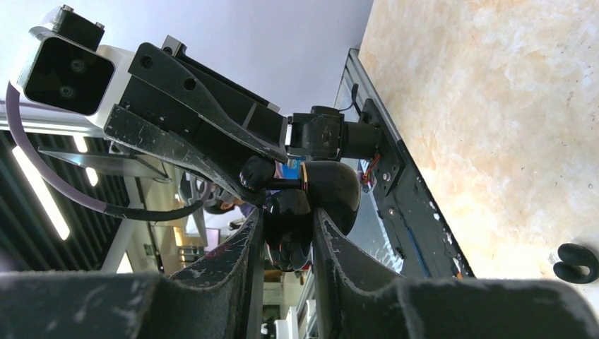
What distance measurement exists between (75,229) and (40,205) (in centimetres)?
62.6

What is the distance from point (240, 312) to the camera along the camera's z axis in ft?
0.235

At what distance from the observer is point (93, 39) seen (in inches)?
7.74

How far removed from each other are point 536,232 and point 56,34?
356 millimetres

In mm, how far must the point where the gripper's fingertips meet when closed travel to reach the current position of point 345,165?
35

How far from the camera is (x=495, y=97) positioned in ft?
0.931

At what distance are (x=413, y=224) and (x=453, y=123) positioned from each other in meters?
0.142

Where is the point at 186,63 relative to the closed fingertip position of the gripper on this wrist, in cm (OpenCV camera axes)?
(-6.8, -8.8, 4.2)

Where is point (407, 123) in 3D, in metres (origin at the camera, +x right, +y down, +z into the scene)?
(0.157, -0.070, 0.443)

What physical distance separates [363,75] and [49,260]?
382.8 cm

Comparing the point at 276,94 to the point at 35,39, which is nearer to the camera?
the point at 35,39

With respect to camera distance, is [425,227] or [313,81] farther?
[313,81]

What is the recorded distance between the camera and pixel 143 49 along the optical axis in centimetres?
18.1

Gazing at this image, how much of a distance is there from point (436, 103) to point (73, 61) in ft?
1.191

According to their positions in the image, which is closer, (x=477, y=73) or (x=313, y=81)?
(x=477, y=73)

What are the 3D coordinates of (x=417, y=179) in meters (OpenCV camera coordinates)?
(0.157, 0.010, 0.405)

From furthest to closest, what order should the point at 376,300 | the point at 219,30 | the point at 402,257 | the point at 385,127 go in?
the point at 219,30 → the point at 385,127 → the point at 402,257 → the point at 376,300

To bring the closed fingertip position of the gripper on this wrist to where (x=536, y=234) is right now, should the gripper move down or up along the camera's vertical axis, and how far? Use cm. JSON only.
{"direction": "down", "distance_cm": 2.8}

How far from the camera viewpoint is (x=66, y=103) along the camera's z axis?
19.3 centimetres

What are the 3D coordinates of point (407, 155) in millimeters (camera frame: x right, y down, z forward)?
(155, -24, 436)

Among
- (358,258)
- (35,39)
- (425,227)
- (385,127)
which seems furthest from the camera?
(385,127)

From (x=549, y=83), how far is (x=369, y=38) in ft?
1.419

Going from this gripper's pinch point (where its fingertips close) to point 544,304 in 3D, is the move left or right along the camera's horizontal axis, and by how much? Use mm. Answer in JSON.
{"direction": "right", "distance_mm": 31}

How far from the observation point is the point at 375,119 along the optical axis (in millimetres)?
537

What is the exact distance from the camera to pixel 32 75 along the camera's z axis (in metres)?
0.175

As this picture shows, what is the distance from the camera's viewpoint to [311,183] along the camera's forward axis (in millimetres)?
143

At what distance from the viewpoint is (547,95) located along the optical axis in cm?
23.3
